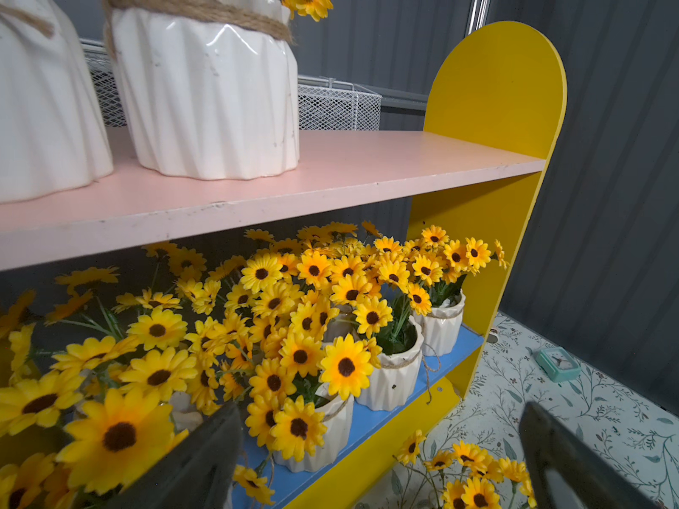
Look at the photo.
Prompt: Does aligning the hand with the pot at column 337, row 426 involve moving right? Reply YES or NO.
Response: NO

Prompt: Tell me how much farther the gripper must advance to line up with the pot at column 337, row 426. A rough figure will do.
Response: 104 millimeters

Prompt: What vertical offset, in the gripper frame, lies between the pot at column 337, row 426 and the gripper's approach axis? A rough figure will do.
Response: 162 millimeters down

